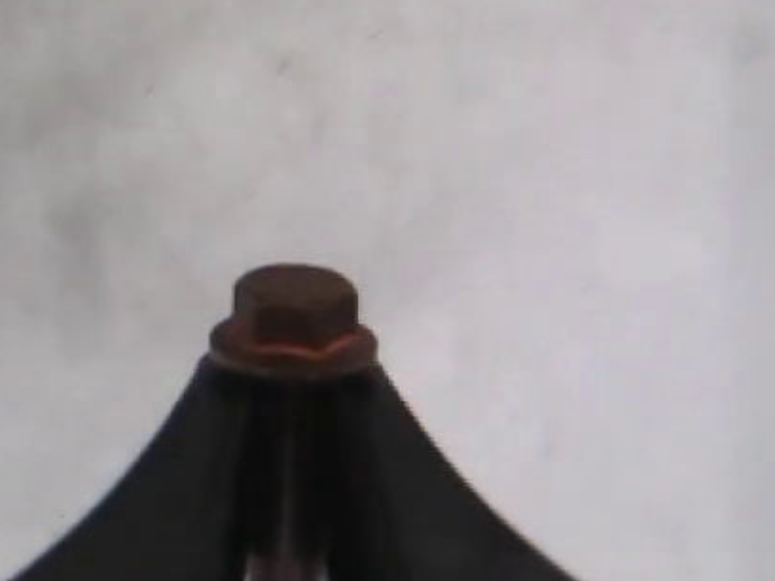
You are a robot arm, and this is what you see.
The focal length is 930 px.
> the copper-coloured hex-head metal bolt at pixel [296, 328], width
Best guess: 17 mm.
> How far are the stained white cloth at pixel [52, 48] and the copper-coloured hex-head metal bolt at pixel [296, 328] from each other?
About 89 mm, straight-line.
